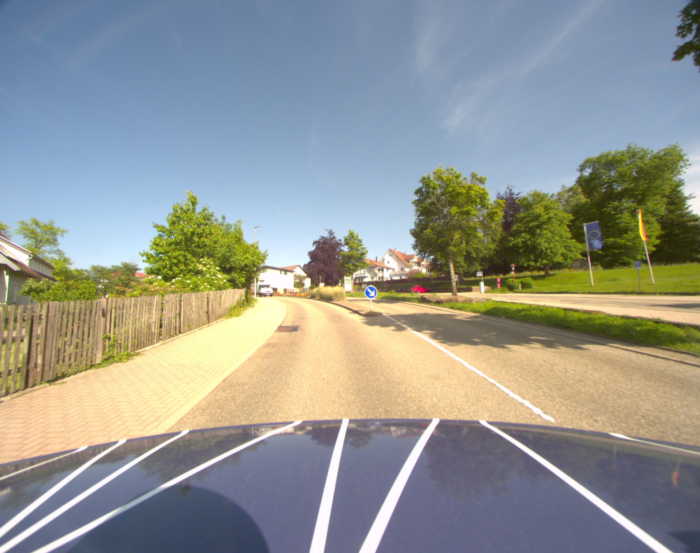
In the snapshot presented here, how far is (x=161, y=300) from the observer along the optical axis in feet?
25.4

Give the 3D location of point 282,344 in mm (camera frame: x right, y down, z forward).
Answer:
(-1939, 1947, 7507)

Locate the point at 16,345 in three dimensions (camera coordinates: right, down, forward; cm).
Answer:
(-458, 95, 356)

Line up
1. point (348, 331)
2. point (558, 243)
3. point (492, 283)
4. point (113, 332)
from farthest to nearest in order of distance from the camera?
1. point (492, 283)
2. point (558, 243)
3. point (348, 331)
4. point (113, 332)

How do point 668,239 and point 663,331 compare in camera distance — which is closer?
point 663,331

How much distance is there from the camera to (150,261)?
12.7 meters

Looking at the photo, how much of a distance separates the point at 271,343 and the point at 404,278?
68.0 meters

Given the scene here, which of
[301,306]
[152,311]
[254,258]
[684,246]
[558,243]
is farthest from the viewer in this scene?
[684,246]

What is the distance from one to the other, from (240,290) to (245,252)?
2.54m

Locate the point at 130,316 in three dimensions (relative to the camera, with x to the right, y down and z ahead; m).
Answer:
(-4.76, 0.87, 5.67)

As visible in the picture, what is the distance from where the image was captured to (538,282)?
41.6 meters

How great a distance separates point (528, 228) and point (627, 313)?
3468 cm

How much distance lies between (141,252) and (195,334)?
8.07 m

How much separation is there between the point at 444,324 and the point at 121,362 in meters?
9.68

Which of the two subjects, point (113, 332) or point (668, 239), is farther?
point (668, 239)

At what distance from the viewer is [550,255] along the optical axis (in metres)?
39.9

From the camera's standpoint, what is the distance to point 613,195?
49.9 meters

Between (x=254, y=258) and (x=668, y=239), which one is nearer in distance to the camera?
(x=254, y=258)

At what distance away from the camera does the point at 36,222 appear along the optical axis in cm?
4496

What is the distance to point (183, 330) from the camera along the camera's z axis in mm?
7912

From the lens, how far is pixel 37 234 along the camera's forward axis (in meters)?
44.5

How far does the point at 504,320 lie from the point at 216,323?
36.9ft

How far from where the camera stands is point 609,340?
635 centimetres
